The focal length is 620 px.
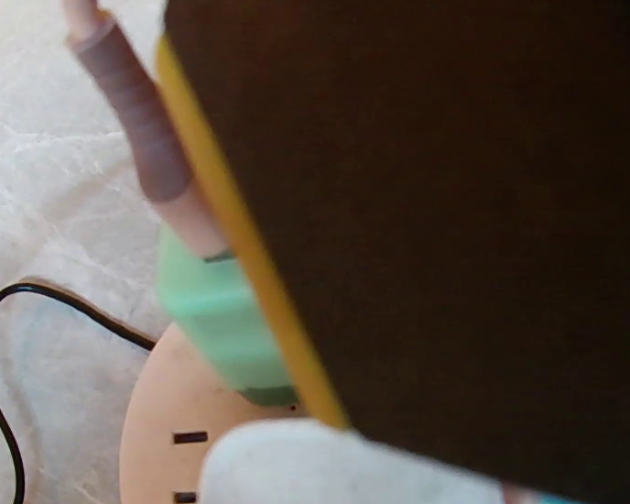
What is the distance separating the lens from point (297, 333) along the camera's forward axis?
0.043m

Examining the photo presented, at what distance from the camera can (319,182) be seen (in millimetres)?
37

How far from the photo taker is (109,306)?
0.177m

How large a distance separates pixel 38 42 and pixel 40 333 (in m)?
0.150

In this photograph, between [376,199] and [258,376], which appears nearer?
[376,199]

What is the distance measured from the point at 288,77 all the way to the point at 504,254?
1.7 centimetres

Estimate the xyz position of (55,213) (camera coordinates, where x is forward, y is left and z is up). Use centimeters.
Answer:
(19.9, 8.9, 1.6)

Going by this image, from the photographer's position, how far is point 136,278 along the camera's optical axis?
0.588 ft

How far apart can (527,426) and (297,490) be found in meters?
0.033

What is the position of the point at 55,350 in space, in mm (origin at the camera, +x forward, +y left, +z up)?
(175, 80, -28)

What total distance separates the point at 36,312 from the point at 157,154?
0.443ft

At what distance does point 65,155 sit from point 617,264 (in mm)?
218

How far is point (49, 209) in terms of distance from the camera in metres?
0.201

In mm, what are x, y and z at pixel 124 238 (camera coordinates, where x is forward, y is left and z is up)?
(187, 60, 5)

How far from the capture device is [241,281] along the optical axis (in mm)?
82

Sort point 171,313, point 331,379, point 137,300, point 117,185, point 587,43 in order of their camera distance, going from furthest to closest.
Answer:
point 117,185
point 137,300
point 171,313
point 331,379
point 587,43

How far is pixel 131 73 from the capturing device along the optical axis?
0.217 feet

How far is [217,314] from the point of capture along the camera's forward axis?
0.083m

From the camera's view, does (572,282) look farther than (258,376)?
No

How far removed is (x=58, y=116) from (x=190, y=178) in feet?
0.576

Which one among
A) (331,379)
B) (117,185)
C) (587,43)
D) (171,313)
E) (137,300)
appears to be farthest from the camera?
(117,185)

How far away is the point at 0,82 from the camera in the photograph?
0.805 feet

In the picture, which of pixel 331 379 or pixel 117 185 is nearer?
pixel 331 379
